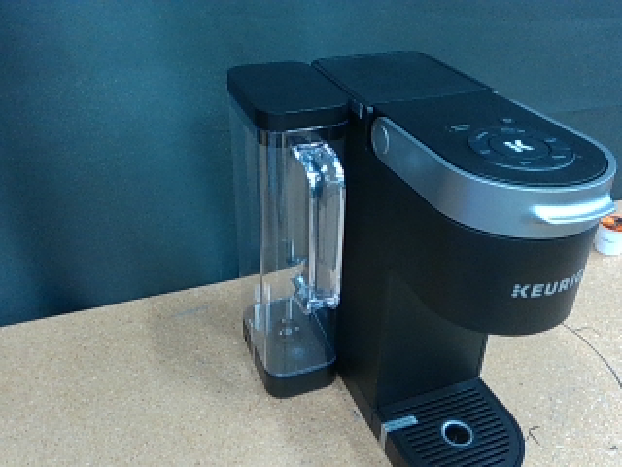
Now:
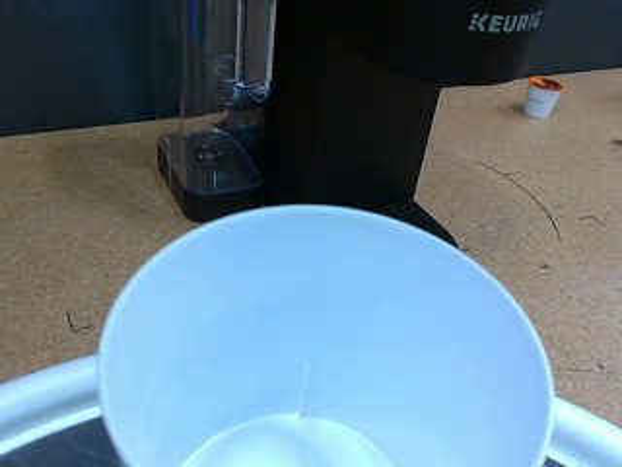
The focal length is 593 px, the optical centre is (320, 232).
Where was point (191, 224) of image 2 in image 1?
[271, 401]
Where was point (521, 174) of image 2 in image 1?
[592, 329]
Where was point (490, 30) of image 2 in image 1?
[532, 295]
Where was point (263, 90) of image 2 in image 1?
[333, 303]
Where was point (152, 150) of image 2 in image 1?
[238, 314]
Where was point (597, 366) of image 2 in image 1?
out of view
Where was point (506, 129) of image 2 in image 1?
hidden
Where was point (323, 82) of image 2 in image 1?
[386, 300]
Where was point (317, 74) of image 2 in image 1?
[381, 292]
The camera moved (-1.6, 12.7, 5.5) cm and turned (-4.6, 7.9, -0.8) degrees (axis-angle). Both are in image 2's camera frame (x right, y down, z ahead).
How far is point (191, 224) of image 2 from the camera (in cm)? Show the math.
In image 1: (271, 401)
Lens distortion: small
With the camera's turn undone = (271, 401) rotated by (4.6, -7.9, 0.8) degrees = (187, 352)
Parallax in y = 352 − 224 = 128 px
Pixels from centre = 352 − 232 = 120 px
Depth = (focal length × move down − pixels from centre × move ahead) / parallax = (593 × 12.7 − 120 × 5.5) / 128 = (7531.1 − 660) / 128 = 6871.1 / 128 = 53.7 cm
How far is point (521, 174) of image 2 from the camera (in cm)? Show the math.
In image 1: (592, 329)
Lens distortion: small
With the camera's turn undone = (592, 329) rotated by (4.6, -7.9, 0.8) degrees = (495, 280)
Parallax in y = 280 − 174 = 106 px
Pixels from centre = 280 − 232 = 48 px
Depth = (focal length × move down − pixels from centre × move ahead) / parallax = (593 × 12.7 − 48 × 5.5) / 106 = (7531.1 − 264) / 106 = 7267.1 / 106 = 68.6 cm
